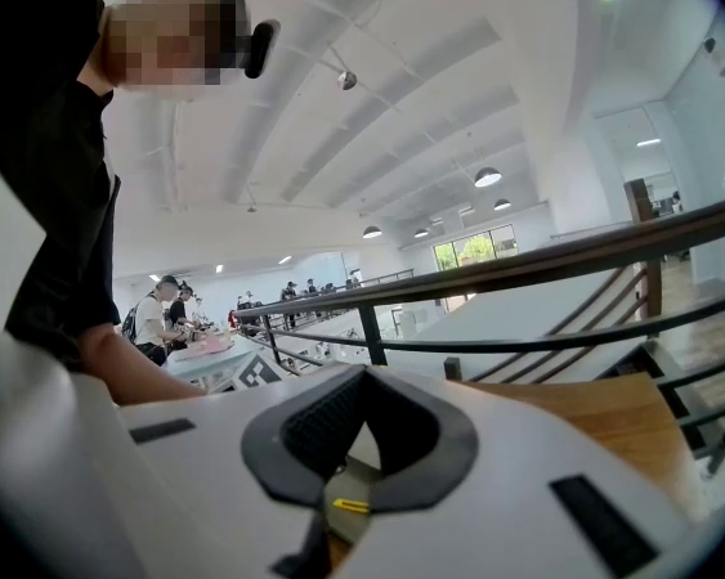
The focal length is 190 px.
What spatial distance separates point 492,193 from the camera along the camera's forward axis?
495.3 cm

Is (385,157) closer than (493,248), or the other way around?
(385,157)

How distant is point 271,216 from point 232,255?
1.407 metres

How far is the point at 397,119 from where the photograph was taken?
2725 mm

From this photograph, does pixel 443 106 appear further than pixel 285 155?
No

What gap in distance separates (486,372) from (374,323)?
6.093 ft

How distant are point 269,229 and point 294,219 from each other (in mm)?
741

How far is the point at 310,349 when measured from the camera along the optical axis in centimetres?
502.0

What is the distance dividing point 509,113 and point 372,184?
3601 millimetres

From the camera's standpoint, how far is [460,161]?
409.1 cm

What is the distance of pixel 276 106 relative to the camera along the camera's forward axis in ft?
6.209

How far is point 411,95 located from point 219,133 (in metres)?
3.040

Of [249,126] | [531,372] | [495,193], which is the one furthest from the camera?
[495,193]

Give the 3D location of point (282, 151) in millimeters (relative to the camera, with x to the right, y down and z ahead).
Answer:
(-1554, -2591, 3048)

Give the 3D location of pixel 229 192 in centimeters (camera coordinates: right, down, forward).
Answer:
(-303.9, -213.3, 364.2)

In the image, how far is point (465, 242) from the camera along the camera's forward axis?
18.407 ft

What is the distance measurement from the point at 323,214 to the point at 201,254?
3.412 metres

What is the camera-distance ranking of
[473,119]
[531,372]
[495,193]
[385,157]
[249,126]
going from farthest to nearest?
[495,193], [385,157], [473,119], [249,126], [531,372]

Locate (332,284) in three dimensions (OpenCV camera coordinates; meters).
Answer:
(-0.968, -0.141, 6.325)

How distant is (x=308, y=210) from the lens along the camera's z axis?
17.214 feet

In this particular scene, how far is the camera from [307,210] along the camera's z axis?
5.223 m

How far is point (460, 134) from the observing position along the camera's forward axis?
3076 mm

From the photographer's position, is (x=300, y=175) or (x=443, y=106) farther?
(x=300, y=175)
